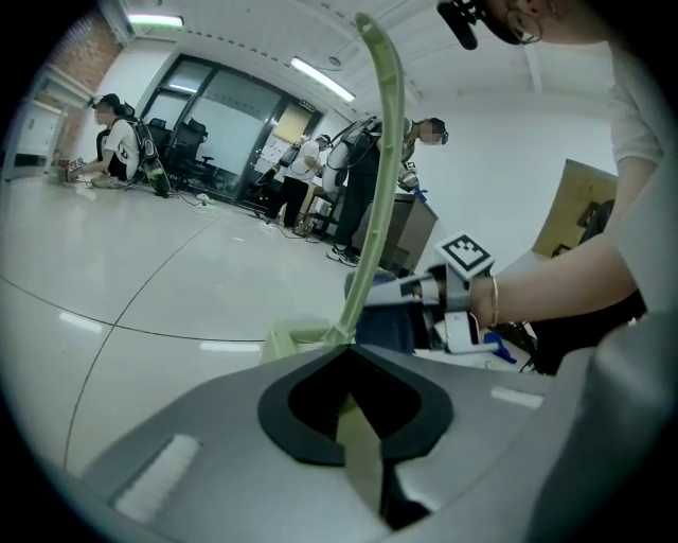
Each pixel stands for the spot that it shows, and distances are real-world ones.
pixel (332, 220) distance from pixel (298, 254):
1.43 m
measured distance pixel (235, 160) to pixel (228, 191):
0.60 m
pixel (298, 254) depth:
0.91 m
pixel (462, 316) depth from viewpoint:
0.15 m
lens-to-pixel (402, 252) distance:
1.03 m
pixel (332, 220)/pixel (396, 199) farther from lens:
pixel (332, 220)
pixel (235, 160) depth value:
2.31 m
